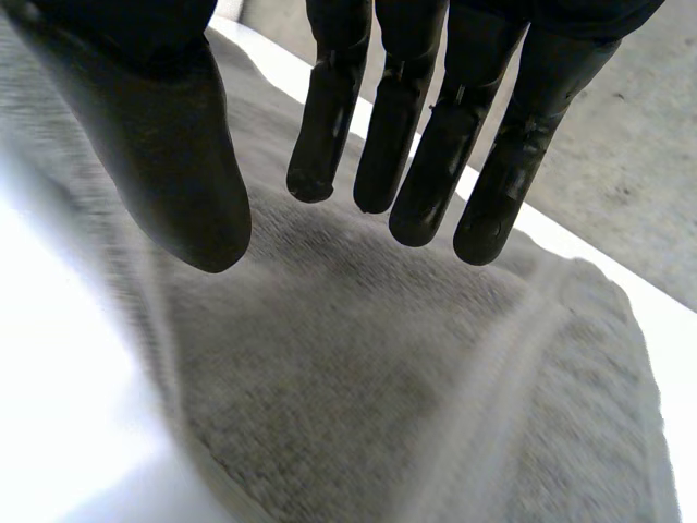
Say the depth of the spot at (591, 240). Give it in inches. 21.9 inches.
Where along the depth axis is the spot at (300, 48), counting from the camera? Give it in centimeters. 79.6 centimeters.
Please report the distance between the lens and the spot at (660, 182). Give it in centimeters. 50.3 centimeters.
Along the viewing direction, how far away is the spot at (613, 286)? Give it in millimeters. 481 millimeters.
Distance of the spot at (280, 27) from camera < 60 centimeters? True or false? False.
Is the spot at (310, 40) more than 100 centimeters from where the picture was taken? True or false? False.
